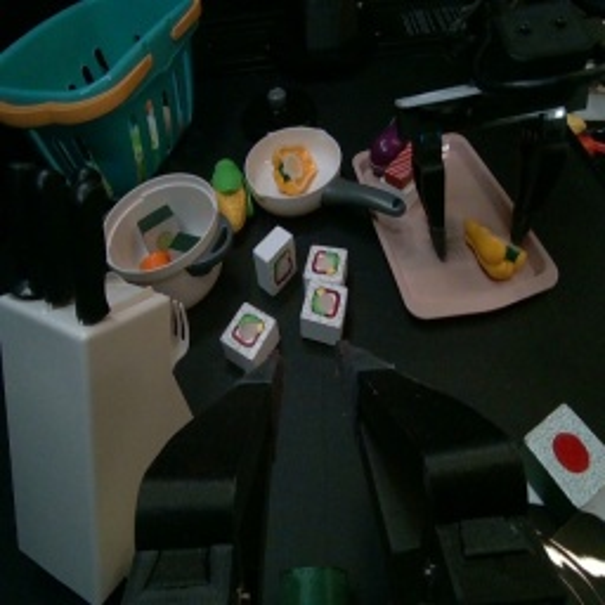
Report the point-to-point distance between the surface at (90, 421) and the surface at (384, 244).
About 301 mm
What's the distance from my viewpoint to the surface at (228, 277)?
About 410 mm
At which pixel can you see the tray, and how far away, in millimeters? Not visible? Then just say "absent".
(454, 244), 398 mm
